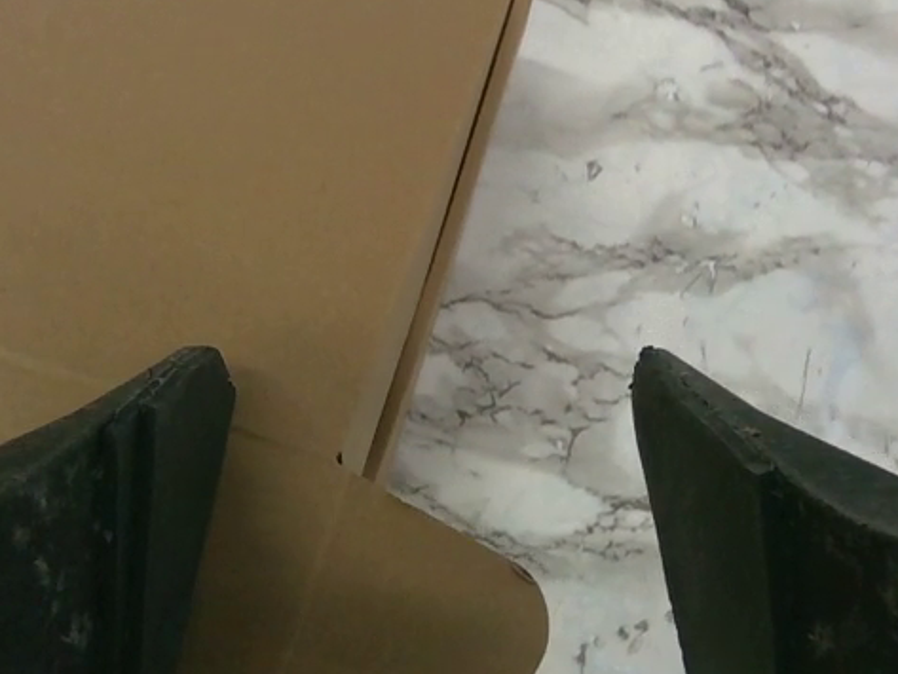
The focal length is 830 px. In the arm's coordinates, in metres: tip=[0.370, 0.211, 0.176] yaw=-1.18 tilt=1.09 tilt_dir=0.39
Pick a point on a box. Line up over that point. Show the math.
Box: pixel (74, 103)
Spot straight below the gripper: (443, 407)
Gap right in the picture: about -0.085 m
Gap up in the picture: about 0.066 m
Picture right, in the arm's axes = (cos(yaw), sin(yaw)) = (cos(-1.18), sin(-1.18)) = (0.381, -0.925)
Picture up, in the arm's axes = (-sin(yaw), cos(yaw)) = (0.925, 0.381)
Move = gap right * picture right + gap up * picture up = -0.085 * (0.381, -0.925) + 0.066 * (0.925, 0.381) = (0.029, 0.104) m
Target = tip + move = (0.370, 0.211) + (0.029, 0.104) = (0.399, 0.315) m
Length of the move = sqrt(0.029^2 + 0.104^2) = 0.108 m
Lined up to begin with (within 0.02 m)? 0.108 >= 0.02, so no
